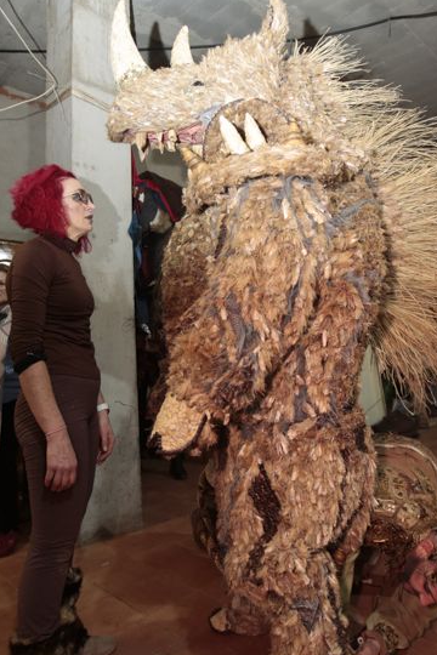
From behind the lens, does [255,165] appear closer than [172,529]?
Yes

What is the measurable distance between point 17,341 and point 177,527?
2.42 metres

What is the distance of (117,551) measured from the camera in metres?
3.09

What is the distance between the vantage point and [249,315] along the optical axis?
52.2 inches

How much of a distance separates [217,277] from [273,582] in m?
0.93

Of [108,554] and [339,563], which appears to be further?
[108,554]

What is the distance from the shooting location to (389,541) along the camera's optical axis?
5.49 feet

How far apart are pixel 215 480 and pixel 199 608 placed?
3.15ft

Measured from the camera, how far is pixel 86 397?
1.76m

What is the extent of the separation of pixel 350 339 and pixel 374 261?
28 cm

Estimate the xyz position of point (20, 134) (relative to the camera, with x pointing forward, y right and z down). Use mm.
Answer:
(6146, -2694, -2665)

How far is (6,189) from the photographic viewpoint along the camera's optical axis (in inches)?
236

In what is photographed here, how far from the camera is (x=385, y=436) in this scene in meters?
2.20

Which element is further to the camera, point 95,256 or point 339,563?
point 95,256

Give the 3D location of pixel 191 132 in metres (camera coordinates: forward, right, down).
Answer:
(1.70, -0.10, -0.75)

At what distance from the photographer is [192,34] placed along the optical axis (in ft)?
16.1

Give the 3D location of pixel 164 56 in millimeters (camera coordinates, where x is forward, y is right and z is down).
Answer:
(5279, -650, -3303)

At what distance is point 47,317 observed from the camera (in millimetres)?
1695

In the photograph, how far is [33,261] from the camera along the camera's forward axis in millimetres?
1585

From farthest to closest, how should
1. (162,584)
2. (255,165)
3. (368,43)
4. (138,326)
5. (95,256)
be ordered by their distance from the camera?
(368,43) > (138,326) > (95,256) > (162,584) > (255,165)

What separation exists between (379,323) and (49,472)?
138cm

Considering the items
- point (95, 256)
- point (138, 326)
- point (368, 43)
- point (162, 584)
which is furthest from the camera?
point (368, 43)

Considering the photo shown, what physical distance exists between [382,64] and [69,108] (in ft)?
14.5
